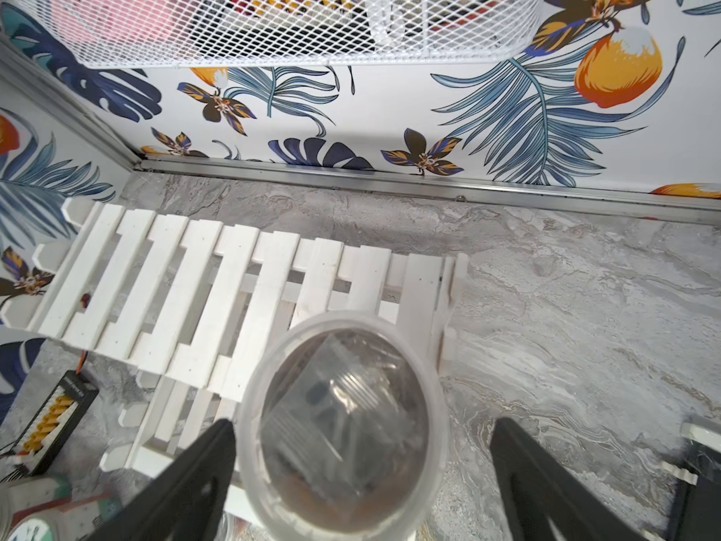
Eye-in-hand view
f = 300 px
Prompt: Does the camera see the white shelf at column 210, row 280 from a shorter distance than the point at column 224, row 87? Write 1 for yes and 0 for no.
Response: 1

Prompt: For this image, determine the depth of the point at column 520, row 321. Report lengths in cm. Roughly is fine. Number only.
Response: 41

Prompt: What depth would a depth sensor at the camera report for the point at column 155, row 480? Report lengths in cm. Roughly is fine. Number only.
Response: 7

Prompt: What is the distance between the camera and the point at column 675, row 234? Report lengths in cm. Roughly is fine. Number only.
Response: 41

